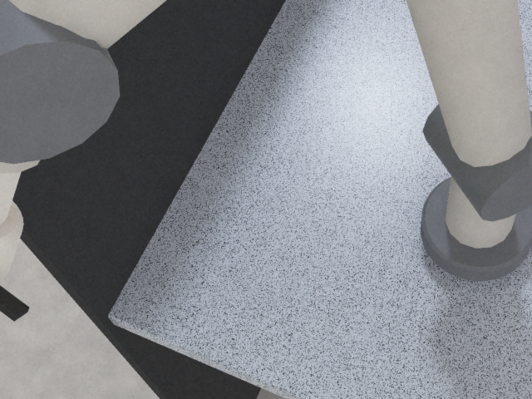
lens-to-pixel (523, 255) distance: 93.8 cm.
front-most of pixel (23, 344), pixel (54, 104): Pixel (54, 104).
pixel (495, 254) depth value: 93.9 cm.
pixel (131, 155) depth: 92.2 cm.
